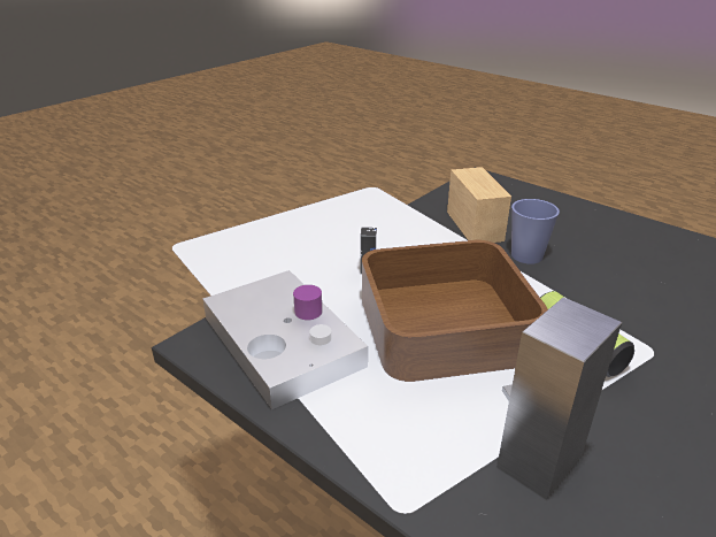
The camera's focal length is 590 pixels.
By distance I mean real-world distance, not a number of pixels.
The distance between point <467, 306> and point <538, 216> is 0.231 m.
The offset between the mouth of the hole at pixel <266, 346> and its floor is 0.027 m.
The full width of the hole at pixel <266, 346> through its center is 0.048 m.
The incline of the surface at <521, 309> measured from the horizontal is 90 degrees.
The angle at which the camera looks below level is 32 degrees.
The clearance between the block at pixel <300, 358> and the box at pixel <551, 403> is 0.206 m.
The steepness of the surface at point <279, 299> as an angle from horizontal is 0 degrees.
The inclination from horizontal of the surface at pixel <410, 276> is 90 degrees.
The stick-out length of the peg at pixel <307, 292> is 0.032 m.
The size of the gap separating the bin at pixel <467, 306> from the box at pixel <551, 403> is 0.098 m.
